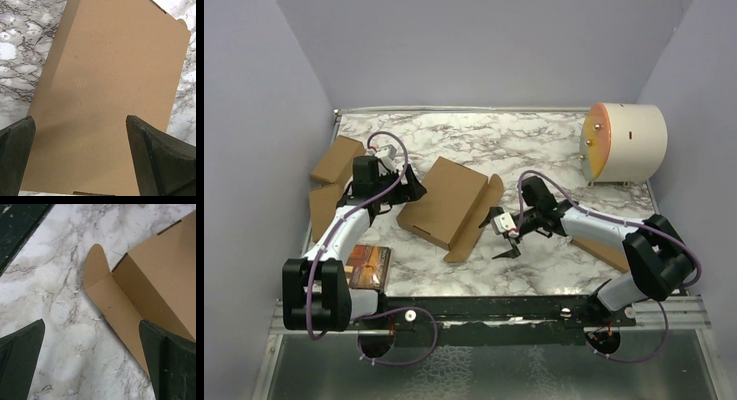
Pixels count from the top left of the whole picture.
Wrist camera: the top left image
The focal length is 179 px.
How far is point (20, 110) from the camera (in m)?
0.23
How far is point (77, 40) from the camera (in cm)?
18.9
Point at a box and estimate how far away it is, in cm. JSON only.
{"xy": [110, 76], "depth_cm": 20.9}
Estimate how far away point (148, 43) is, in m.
0.23
